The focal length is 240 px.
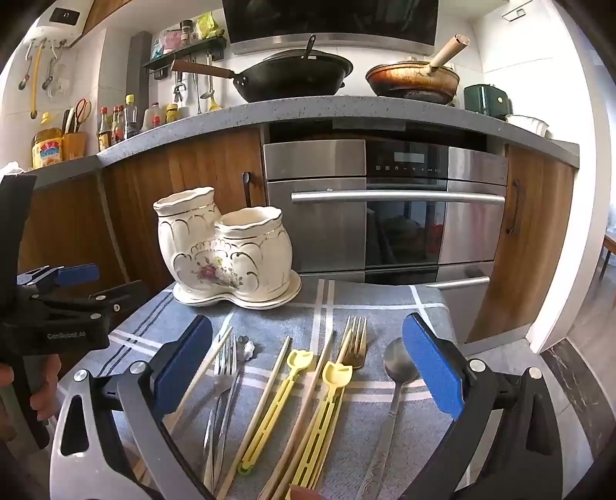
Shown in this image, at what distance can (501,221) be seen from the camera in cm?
46.2

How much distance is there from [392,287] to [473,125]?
0.397 m

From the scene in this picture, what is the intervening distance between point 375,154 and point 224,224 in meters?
0.328

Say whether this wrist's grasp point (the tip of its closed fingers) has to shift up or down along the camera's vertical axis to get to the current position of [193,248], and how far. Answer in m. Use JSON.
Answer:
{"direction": "up", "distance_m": 0.041}

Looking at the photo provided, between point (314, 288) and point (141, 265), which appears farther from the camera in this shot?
point (141, 265)

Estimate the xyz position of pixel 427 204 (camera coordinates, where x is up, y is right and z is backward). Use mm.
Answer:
(105, 270, -464)

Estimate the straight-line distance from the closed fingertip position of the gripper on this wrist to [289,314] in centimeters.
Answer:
16.5

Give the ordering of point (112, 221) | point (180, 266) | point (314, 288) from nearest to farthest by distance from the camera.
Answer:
point (180, 266), point (314, 288), point (112, 221)

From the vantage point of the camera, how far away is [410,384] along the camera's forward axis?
175 millimetres

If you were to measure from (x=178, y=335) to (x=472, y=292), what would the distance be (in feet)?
2.296

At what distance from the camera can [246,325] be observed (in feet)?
0.889

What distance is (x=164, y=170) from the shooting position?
0.447m

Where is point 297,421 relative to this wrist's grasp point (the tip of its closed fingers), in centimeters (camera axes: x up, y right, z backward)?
(-9.8, -0.7, -2.3)

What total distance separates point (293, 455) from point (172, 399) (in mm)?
120

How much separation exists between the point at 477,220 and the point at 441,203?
0.409ft

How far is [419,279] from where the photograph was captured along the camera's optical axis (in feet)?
1.769

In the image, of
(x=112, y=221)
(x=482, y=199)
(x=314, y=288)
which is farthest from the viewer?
(x=112, y=221)

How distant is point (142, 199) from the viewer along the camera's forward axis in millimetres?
475

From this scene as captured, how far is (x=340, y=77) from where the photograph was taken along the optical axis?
1.866ft

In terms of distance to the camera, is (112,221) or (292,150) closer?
(292,150)

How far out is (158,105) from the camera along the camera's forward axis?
2.631 feet

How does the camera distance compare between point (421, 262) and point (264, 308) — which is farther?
point (421, 262)

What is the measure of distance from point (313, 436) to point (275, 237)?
20.1cm

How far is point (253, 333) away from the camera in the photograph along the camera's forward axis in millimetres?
259

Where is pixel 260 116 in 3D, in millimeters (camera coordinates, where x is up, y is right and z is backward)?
(250, -81, -379)

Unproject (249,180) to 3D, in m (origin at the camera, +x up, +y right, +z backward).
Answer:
(0.146, -0.112, -0.456)

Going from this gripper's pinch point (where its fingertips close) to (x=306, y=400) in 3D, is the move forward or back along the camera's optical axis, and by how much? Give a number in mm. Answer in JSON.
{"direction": "forward", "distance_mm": 43}
